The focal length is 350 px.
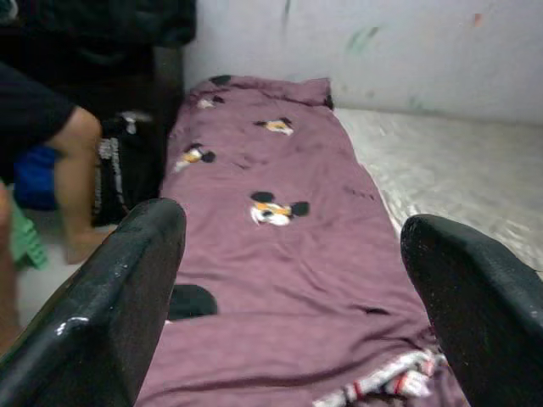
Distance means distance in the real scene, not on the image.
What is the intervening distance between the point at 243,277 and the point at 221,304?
61 millimetres

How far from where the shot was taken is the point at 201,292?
0.52 meters

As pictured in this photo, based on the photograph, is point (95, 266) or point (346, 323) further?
point (346, 323)

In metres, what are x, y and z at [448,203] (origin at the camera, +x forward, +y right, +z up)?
(0.856, 0.439, 0.002)

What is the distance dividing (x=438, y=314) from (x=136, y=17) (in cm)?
105.0

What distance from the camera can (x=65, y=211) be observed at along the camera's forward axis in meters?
0.97

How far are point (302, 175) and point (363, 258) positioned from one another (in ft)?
1.00

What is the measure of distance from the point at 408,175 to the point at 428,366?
2.111ft

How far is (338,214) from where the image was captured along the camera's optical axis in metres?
0.72

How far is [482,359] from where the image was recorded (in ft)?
0.22

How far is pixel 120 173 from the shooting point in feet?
3.74

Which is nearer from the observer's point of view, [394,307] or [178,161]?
[394,307]

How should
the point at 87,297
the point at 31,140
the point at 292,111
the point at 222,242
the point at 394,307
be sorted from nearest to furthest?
the point at 87,297 < the point at 394,307 < the point at 222,242 < the point at 31,140 < the point at 292,111

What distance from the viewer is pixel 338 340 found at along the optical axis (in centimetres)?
41.3

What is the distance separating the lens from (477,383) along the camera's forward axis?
0.07m

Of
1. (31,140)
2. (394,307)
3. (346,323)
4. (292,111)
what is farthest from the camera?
(292,111)

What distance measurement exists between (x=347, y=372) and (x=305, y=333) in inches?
2.52

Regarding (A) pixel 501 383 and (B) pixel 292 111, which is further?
(B) pixel 292 111

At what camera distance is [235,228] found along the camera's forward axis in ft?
2.15

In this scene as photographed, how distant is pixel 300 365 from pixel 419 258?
340 millimetres

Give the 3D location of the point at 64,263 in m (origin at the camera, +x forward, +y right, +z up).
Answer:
(1.066, -0.643, -0.181)

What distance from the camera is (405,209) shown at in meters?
0.81

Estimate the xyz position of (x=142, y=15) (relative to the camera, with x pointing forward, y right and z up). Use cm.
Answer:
(90.9, -34.4, 50.1)
